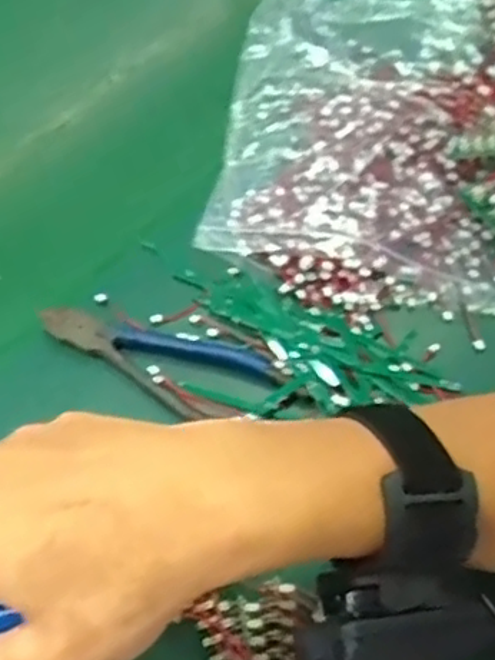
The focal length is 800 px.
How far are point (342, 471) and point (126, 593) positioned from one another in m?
0.08

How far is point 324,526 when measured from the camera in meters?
0.25

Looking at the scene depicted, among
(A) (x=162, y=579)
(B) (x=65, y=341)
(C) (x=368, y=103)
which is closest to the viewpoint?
(A) (x=162, y=579)

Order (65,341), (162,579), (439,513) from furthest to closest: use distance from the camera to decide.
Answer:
(65,341) > (439,513) > (162,579)

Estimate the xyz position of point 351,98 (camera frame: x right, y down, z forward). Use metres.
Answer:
(0.064, -0.143, 0.496)

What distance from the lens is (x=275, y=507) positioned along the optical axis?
24.6 centimetres

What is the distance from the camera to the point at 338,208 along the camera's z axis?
44.0cm

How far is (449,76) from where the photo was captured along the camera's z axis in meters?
0.45

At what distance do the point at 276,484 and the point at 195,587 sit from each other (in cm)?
3.9

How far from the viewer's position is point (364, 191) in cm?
44.9

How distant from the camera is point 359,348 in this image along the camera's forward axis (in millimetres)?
421

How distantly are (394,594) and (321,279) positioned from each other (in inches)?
7.79

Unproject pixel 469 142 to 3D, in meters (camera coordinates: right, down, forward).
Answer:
(0.123, -0.104, 0.446)

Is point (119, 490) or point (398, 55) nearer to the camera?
point (119, 490)

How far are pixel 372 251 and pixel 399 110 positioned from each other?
96mm

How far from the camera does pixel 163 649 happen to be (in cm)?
35.6

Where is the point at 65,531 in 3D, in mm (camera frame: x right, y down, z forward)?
(-55, 61, 241)

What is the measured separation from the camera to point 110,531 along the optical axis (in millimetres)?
241

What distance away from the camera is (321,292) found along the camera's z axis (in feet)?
1.42

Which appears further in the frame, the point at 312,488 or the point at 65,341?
the point at 65,341

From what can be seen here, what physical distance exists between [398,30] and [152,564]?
1.367 ft

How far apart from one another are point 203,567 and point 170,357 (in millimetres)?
196

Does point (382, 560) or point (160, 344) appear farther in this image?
point (160, 344)
